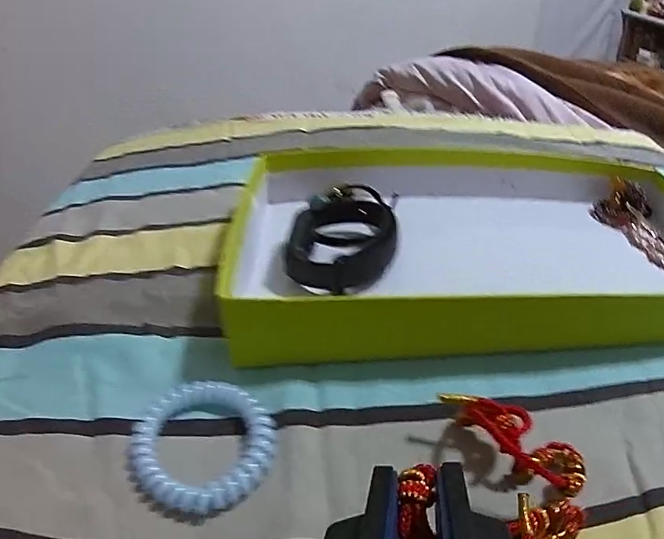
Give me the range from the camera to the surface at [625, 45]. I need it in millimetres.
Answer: roughly 1927 mm
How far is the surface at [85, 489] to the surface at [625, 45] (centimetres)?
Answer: roughly 264.8 cm
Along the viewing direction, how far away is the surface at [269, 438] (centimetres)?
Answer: roughly 15.7 cm
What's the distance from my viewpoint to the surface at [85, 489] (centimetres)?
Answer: roughly 14.5 cm
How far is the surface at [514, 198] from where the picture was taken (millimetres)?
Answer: roughly 306 mm
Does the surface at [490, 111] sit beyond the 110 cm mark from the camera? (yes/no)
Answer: no
